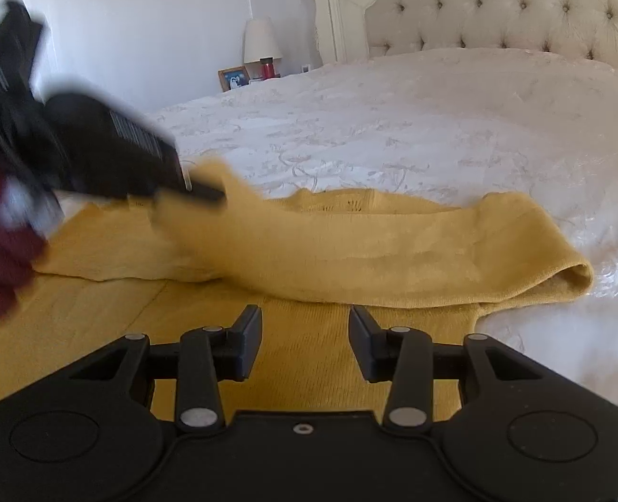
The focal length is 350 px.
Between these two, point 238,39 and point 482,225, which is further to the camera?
point 238,39

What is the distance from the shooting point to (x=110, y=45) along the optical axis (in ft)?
4.020

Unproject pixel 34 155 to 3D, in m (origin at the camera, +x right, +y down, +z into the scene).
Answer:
(-0.125, -0.042, 0.121)

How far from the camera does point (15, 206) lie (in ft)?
0.422

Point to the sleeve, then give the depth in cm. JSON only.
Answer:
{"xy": [372, 249], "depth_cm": 25.2}

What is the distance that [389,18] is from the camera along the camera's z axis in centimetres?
113.6

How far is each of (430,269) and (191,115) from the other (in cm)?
81.2

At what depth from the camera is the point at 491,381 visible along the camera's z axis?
66mm

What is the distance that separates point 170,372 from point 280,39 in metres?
1.923

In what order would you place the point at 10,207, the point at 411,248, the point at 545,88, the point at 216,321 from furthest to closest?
the point at 545,88
the point at 411,248
the point at 216,321
the point at 10,207

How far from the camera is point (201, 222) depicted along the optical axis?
209 millimetres

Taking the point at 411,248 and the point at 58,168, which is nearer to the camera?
the point at 58,168

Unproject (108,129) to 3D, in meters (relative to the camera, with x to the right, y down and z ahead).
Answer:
(-0.090, -0.054, 0.134)

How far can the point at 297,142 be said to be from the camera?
52.0 centimetres

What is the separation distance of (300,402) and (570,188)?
0.333m

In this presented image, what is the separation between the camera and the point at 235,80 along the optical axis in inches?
65.94

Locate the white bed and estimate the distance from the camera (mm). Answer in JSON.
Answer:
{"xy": [467, 120], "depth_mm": 536}

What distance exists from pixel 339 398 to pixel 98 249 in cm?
27.6

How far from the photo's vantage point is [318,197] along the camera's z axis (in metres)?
0.337
